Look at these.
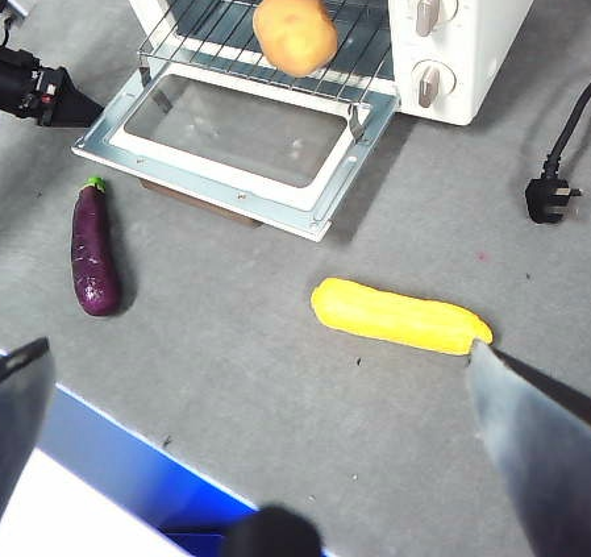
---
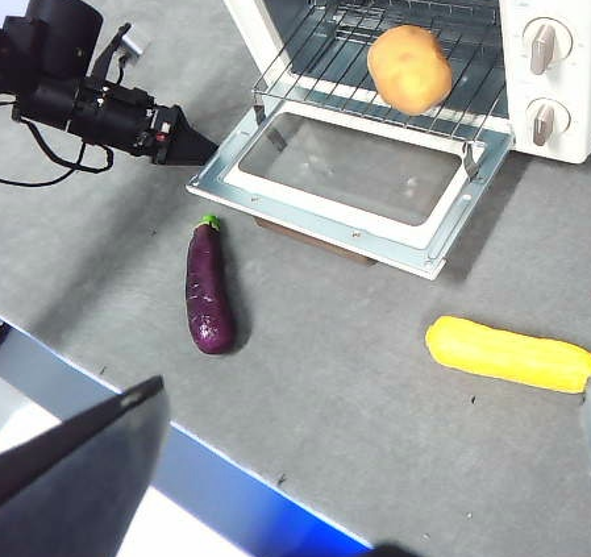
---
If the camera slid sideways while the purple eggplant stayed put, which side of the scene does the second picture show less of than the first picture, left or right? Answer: right
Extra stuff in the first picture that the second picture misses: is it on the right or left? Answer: right
